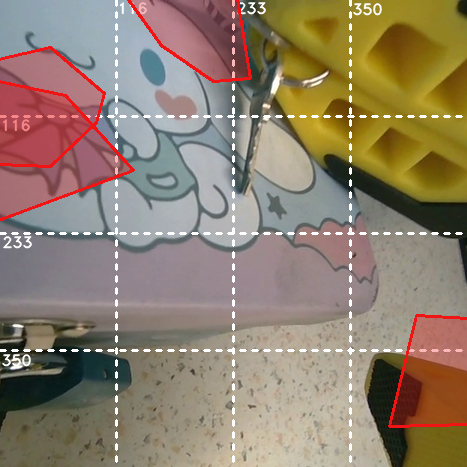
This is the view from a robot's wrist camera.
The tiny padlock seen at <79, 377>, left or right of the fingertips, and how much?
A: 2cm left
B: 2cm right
A
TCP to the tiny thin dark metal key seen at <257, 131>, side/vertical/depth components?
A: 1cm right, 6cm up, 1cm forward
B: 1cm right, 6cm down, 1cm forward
A
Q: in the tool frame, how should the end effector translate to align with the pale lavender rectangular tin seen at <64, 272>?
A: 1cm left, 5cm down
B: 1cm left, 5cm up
B
